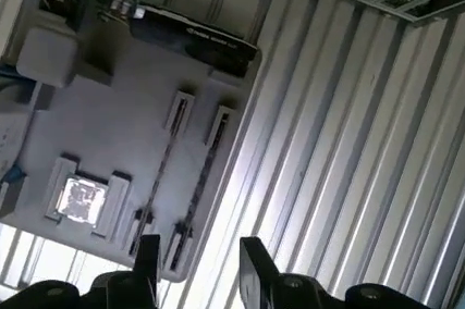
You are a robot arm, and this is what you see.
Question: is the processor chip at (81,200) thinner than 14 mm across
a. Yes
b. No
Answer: b.

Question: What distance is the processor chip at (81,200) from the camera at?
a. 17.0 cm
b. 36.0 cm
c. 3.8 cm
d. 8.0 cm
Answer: b.

